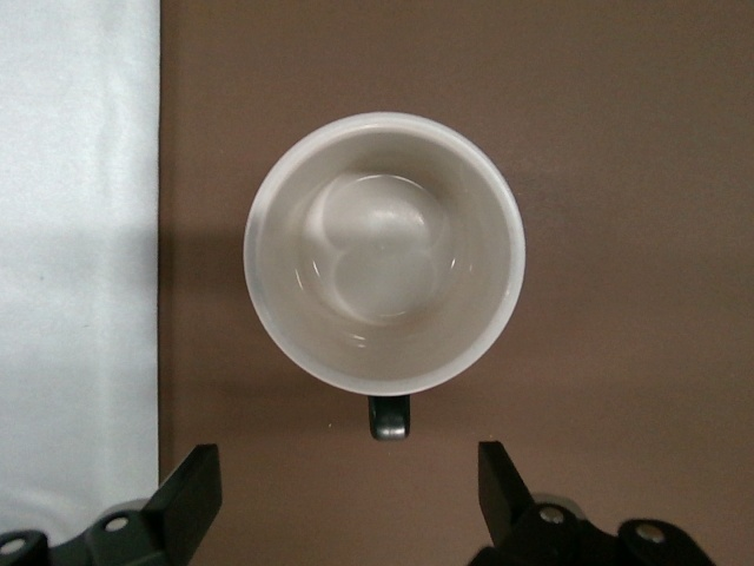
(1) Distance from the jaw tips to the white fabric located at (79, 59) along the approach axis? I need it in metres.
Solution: Projected onto the approach axis, the distance from the fingertips to the white fabric located at (79, 59) comes to 0.083m.
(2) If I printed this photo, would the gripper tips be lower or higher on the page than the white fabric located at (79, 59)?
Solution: In the photo, the gripper tips appear lower than the white fabric located at (79, 59).
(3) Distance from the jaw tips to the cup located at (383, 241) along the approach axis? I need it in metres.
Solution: Projected onto the approach axis, the distance from the fingertips to the cup located at (383, 241) comes to 0.078m.
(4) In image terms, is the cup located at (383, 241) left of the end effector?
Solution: No.
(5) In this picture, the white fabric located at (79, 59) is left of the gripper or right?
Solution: With respect to the fingers, the white fabric located at (79, 59) is located on the left.
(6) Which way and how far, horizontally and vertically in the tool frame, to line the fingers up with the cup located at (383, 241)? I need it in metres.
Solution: To center the cup located at (383, 241) on the tool axis, the gripper moves 0.013m right and 0.073m up.
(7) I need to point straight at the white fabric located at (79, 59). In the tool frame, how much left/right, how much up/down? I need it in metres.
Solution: In the gripper frame, pointing the fingers straight at the white fabric located at (79, 59) calls for a shift of 0.138m left and 0.164m up.
